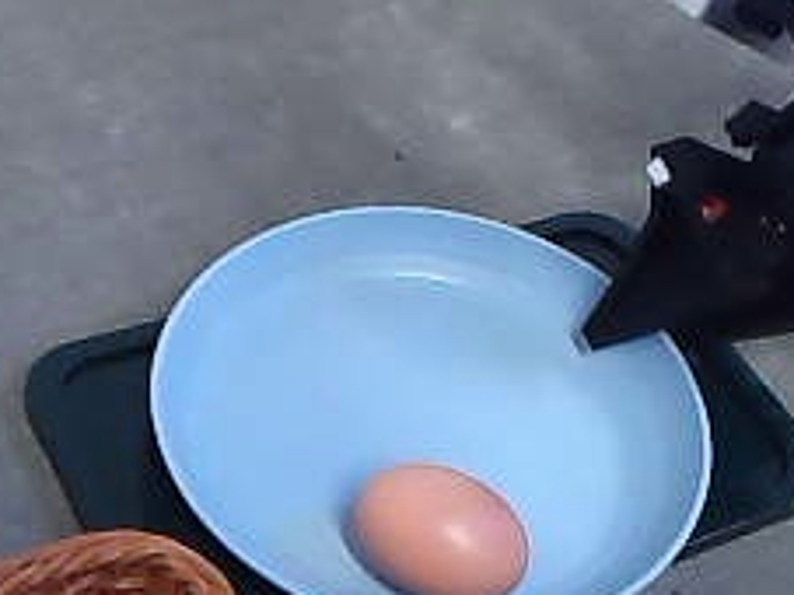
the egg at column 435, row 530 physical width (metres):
0.061
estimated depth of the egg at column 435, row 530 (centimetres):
52.3
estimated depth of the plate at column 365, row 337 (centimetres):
62.6
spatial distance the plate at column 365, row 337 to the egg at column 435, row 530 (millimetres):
122
